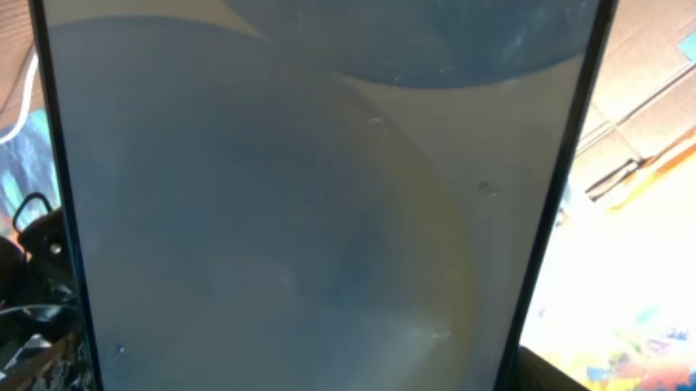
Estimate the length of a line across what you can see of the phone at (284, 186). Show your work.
Physical size ≈ 7.4 cm
Edge pixels: (60, 186), (562, 186)
Apparent size = 562 - 60 = 502 px
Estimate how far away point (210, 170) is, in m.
0.074
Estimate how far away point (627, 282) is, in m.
1.035
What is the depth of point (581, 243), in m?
1.012
